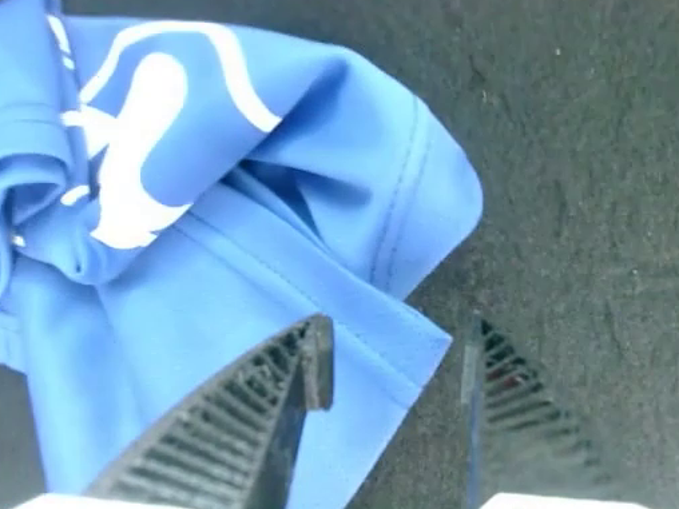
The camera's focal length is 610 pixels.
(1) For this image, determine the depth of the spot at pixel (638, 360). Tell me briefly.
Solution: It's about 179 mm away.
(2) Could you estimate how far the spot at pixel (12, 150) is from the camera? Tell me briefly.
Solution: Looks like 171 mm.
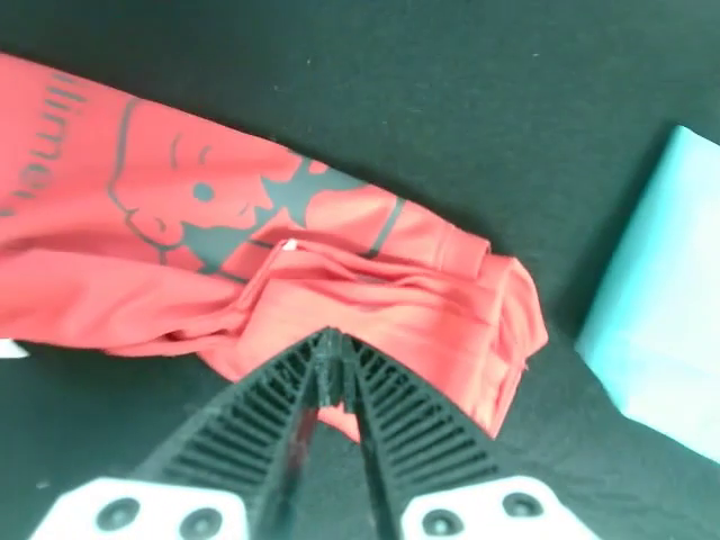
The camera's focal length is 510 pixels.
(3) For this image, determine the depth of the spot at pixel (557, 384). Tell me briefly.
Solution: It's about 278 mm away.
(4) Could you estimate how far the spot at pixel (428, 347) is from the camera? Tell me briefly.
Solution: Looks like 236 mm.
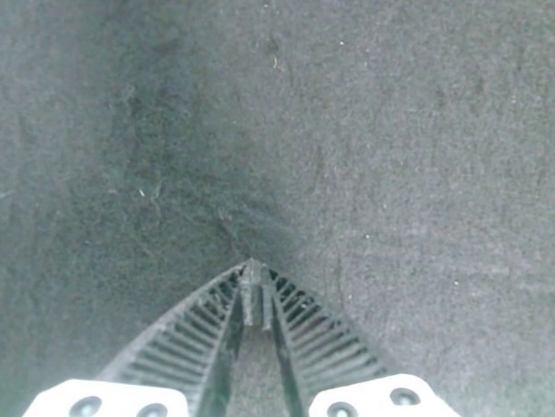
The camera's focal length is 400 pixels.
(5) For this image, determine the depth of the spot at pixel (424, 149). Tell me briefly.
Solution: It's about 141 mm away.
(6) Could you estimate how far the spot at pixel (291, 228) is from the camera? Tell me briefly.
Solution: Looks like 142 mm.
